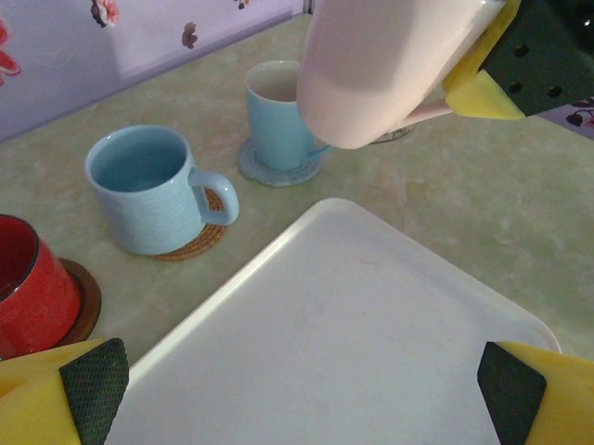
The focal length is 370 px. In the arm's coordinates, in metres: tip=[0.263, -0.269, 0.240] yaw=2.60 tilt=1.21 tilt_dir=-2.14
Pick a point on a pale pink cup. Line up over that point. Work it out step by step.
Pale pink cup: at (390, 64)
Going straight down, the gripper lands: below the image
Offset right in the image ≈ 0.039 m
Offset up in the image ≈ 0.126 m
Image right, in the arm's axes = (cos(yaw), sin(yaw)) = (cos(2.60), sin(2.60)) = (-0.857, 0.516)
Image up, in the arm's axes = (-sin(yaw), cos(yaw)) = (-0.516, -0.857)
Move = offset right × image right + offset up × image up = 0.039 × (-0.857, 0.516) + 0.126 × (-0.516, -0.857) = (-0.098, -0.088) m
New position = tip + move = (0.263, -0.269) + (-0.098, -0.088) = (0.165, -0.357) m
Distance to move = √((-0.098)² + (-0.088)²) = 0.132 m
Lined up before moving (within 0.02 m)? 0.132 ≥ 0.02, so no
